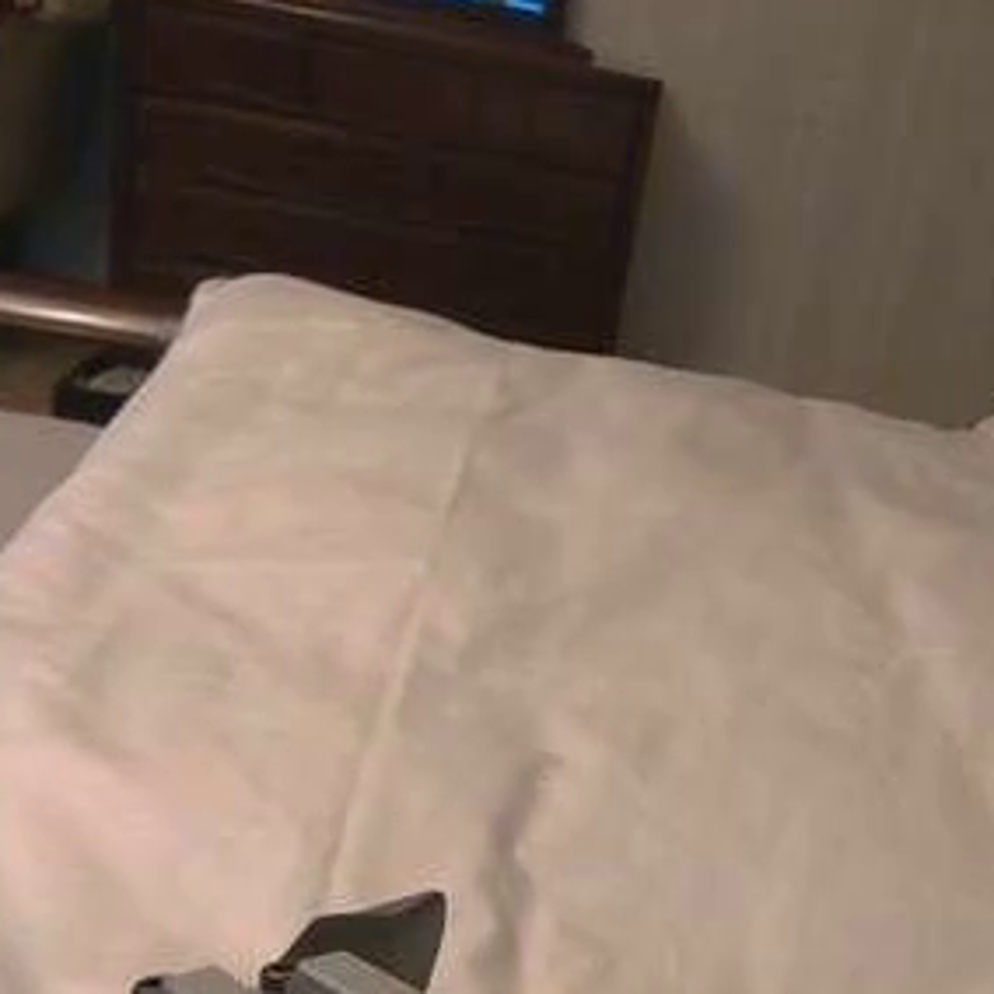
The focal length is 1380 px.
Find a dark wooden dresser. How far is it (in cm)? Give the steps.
Pixel: (428, 166)
Opposite edges: (116, 131), (635, 207)
Apparent size = sqrt((635 - 116)^2 + (207 - 131)^2) = 525 px
Physical size: about 112.3 cm
Distance from the camera = focal length * physical size / apparent size = 1380 * 112.3 / 525 = 295.2 cm
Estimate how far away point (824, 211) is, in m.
3.632
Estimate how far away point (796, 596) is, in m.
1.130
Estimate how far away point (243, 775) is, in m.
0.728
